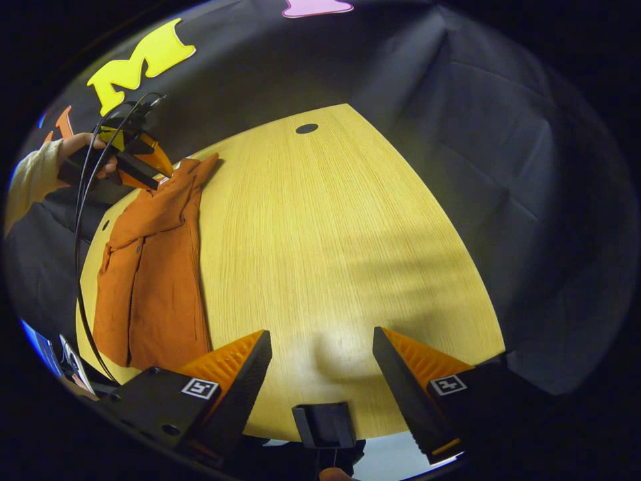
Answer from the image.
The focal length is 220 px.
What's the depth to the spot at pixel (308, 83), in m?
0.431 metres
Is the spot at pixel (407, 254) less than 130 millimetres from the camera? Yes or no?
no
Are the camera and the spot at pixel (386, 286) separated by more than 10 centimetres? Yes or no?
yes
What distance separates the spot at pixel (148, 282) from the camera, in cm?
28.0 centimetres
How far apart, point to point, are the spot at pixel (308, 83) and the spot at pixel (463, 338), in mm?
674 millimetres
